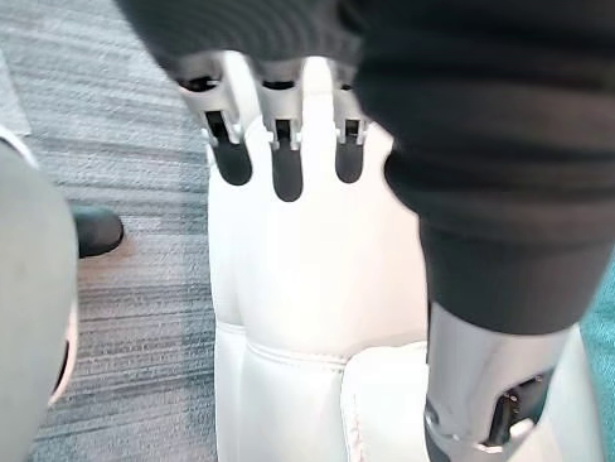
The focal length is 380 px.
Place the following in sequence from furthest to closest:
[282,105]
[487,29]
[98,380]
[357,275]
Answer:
[98,380] > [357,275] > [282,105] > [487,29]

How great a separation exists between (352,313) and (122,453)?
1.462 feet

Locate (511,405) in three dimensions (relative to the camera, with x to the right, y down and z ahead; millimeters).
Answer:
(39, 33, 66)

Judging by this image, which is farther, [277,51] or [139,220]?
[139,220]

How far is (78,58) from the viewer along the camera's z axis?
0.59 m

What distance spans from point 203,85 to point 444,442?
0.12 metres

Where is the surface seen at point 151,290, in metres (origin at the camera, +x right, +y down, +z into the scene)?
(-0.217, 0.085, 0.558)

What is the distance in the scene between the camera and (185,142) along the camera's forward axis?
2.016 ft

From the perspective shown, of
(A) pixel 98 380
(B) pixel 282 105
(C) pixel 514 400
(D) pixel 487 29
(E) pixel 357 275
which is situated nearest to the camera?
(D) pixel 487 29

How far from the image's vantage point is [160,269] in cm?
56.8

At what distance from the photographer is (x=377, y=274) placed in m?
0.26

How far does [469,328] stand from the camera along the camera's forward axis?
6.2 centimetres

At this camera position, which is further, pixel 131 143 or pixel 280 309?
pixel 131 143

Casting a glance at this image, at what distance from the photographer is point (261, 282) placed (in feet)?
1.08

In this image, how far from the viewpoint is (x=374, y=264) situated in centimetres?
26.2

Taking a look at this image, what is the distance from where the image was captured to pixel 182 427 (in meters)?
0.54

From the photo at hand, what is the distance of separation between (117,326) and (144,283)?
0.07 m

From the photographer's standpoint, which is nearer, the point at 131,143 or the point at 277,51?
the point at 277,51

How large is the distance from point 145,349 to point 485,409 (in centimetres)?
55.4

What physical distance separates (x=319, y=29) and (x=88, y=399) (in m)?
0.58

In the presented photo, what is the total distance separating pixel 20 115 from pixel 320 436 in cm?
56.5

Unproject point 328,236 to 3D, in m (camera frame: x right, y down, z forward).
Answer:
(0.015, 0.004, 0.274)

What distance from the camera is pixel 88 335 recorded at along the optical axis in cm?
52.1
